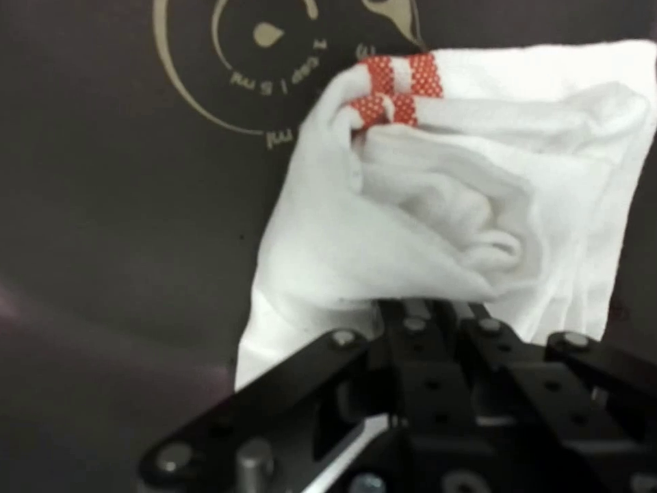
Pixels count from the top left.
At what distance from the camera does the point at [479, 329] appear?
A: 13 centimeters
B: 8 centimeters
C: 4 centimeters
D: 3 centimeters
Answer:
A
What is the distance between the camera and the point at [576, 102]?
A: 9 centimeters
B: 41 centimeters
C: 15 centimeters
D: 25 centimeters
Answer:
C
Is it more than 40 centimeters from the camera to the point at [220, 157]?
A: No
B: Yes
Answer:
A
How far is the point at [140, 129] from where the picture was taken?
A: 109 centimeters
B: 29 centimeters
C: 56 centimeters
D: 15 centimeters
Answer:
D
What's the depth of the point at [485, 383] in this frame?
A: 6 centimeters
B: 12 centimeters
Answer:
B
Please estimate how far the point at [220, 157] lies from the point at [479, 329].
A: 15 centimeters
B: 26 centimeters
C: 9 centimeters
Answer:
C
